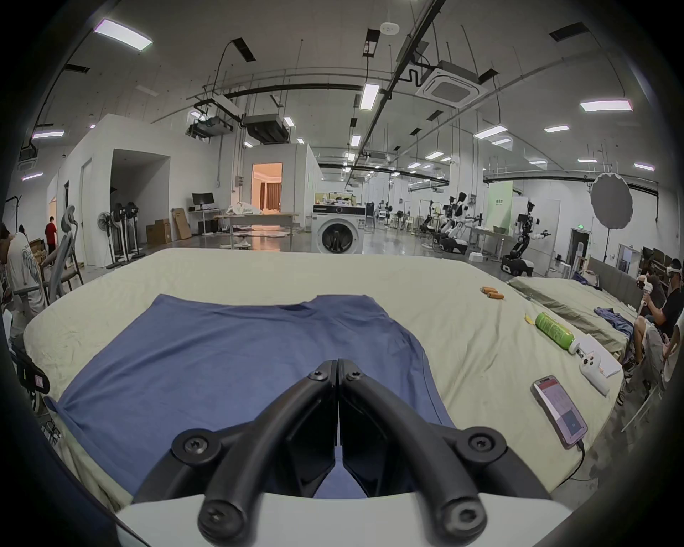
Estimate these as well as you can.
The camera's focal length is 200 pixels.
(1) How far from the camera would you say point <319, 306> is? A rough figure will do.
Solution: 453 millimetres.
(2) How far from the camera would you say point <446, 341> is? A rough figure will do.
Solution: 388 millimetres.
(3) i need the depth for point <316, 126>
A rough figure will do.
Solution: 7661 millimetres.
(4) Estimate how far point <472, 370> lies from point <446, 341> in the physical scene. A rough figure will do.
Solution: 95 millimetres.
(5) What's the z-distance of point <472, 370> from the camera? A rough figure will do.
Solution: 300 millimetres.
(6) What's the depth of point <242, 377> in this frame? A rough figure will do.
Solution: 271 millimetres.
